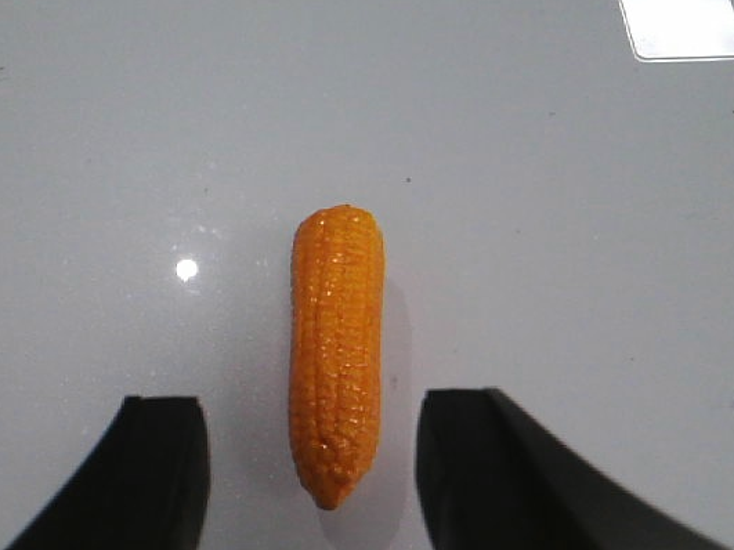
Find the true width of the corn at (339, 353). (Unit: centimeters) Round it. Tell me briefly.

The estimated width of the corn at (339, 353) is 4 cm.

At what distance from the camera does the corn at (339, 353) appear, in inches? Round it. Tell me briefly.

The corn at (339, 353) has a depth from the camera of 11 in.

